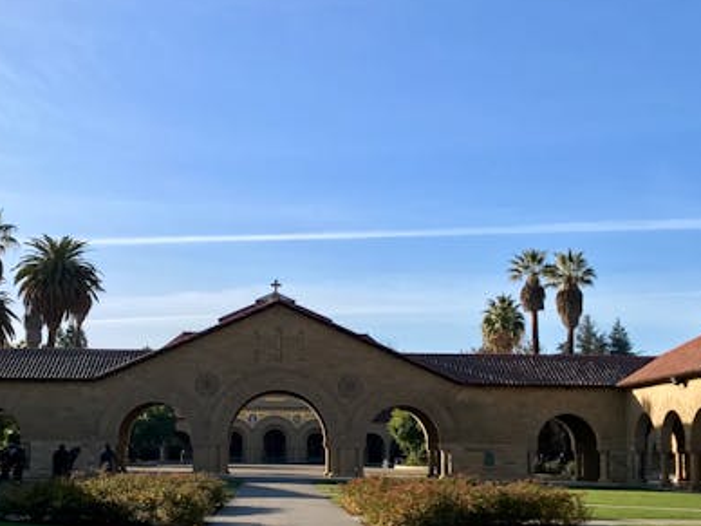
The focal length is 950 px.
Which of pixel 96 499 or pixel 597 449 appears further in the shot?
pixel 597 449

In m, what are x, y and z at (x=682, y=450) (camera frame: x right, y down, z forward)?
(14.51, 8.33, 42.76)

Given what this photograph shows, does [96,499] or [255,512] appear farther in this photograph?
[255,512]

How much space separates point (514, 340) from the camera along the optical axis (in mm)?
70074

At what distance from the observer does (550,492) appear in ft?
63.5

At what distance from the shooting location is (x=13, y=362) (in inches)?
1669

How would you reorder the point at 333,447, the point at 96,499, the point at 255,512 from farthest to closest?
1. the point at 333,447
2. the point at 255,512
3. the point at 96,499

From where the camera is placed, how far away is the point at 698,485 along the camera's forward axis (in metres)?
38.6

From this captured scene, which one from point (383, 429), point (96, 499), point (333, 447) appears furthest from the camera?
point (383, 429)

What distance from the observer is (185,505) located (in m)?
17.4

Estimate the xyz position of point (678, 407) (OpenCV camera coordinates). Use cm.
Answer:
(1297, 582, 3882)

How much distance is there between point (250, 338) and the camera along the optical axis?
4074cm

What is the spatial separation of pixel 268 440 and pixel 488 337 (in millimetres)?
20550

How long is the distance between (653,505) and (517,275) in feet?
139

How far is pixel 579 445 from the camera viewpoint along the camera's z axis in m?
48.2

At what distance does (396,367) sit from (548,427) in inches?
1026

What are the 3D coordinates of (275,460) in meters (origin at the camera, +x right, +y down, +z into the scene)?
(-6.27, 16.52, 78.49)

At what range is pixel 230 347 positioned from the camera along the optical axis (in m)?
40.7

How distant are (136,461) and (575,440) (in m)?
36.4

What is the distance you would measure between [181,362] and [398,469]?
2902 cm

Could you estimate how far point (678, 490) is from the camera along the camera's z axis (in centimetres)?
3781

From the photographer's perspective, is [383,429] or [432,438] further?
[383,429]

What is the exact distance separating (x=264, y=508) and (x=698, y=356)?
21.9 m
